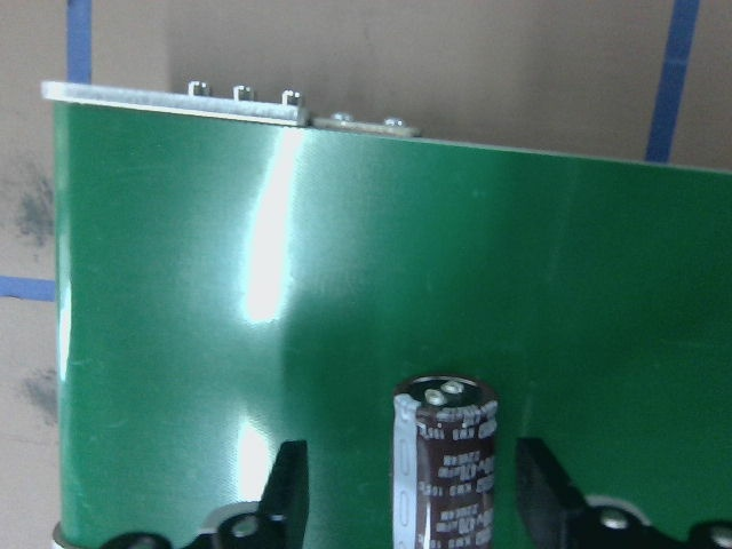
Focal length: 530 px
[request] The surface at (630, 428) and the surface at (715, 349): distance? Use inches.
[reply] 1.4 inches.
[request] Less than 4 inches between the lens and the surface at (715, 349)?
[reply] No.
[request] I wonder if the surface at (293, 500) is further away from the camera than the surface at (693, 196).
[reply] No.
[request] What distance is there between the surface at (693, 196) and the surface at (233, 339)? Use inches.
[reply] 5.7 inches.
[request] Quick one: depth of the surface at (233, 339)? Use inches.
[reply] 6.7 inches.
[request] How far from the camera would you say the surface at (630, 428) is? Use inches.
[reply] 6.7 inches.
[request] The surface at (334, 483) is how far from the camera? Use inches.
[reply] 7.0 inches.
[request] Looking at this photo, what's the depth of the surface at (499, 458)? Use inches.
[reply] 6.8 inches.
